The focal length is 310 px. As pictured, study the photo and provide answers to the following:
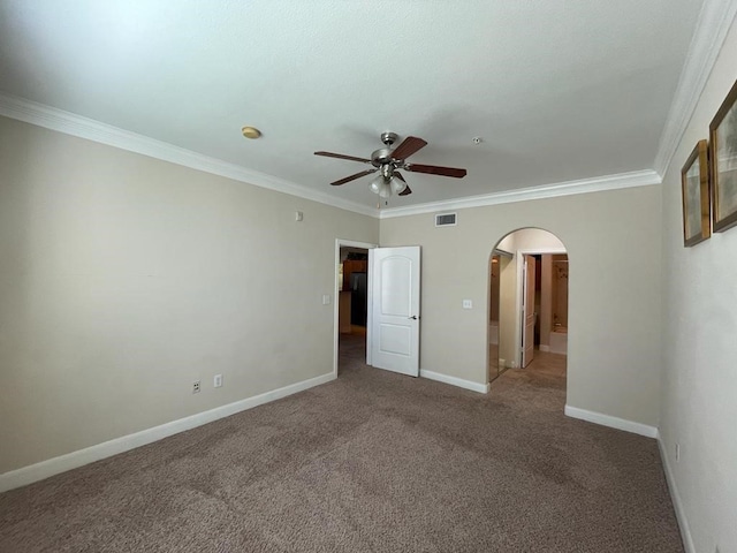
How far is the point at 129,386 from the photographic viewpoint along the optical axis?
262 cm

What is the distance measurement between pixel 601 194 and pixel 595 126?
1423 millimetres

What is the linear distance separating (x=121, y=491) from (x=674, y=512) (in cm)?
373

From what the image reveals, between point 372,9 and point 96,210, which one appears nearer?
point 372,9

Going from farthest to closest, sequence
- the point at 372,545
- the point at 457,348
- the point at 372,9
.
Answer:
1. the point at 457,348
2. the point at 372,545
3. the point at 372,9

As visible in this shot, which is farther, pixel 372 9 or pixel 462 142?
pixel 462 142

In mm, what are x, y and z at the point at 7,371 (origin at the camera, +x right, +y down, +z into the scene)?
(-2459, 647, 2096)

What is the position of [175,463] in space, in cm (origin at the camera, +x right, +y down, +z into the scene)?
(-154, 149, 245)

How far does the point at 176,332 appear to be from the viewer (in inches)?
114

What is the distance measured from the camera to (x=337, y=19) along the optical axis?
139cm

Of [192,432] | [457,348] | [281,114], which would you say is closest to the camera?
[281,114]

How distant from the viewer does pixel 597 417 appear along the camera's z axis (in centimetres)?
332

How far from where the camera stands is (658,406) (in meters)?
3.01

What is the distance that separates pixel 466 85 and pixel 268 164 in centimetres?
213

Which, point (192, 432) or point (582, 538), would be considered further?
point (192, 432)

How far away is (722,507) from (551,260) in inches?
240

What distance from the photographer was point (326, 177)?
3559mm

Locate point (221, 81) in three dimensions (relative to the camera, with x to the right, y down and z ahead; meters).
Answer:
(-0.88, -1.17, 1.84)

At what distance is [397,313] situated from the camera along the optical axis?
4.88m

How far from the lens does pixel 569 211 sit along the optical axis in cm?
355

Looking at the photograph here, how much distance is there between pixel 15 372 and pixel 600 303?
5.11 m

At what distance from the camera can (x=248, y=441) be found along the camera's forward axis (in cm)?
280

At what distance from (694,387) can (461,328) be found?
2.72 metres
